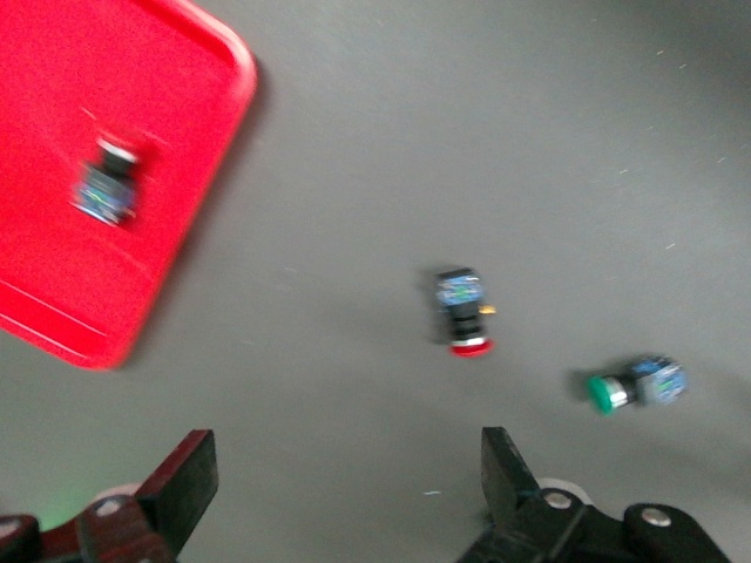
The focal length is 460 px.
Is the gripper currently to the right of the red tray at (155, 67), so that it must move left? Yep
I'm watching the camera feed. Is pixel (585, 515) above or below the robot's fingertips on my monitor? Below
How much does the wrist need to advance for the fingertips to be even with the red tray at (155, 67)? About 23.5 cm
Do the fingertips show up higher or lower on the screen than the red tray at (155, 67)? Lower
